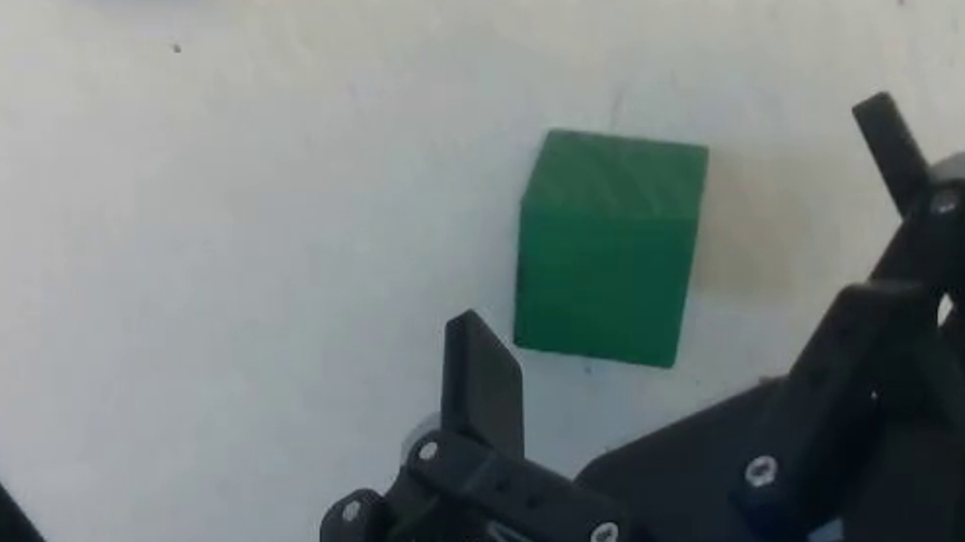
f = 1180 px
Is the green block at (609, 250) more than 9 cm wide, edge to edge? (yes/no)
no
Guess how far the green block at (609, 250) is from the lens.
roughly 32.6 cm
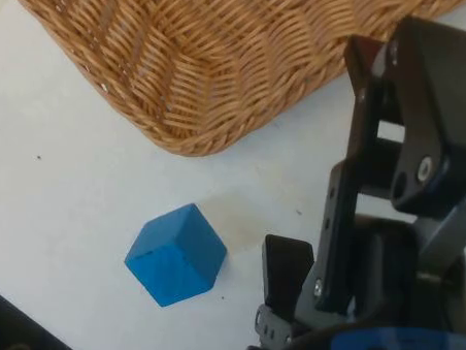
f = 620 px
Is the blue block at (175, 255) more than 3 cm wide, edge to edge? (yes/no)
yes
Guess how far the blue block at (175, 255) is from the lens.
roughly 44.2 cm
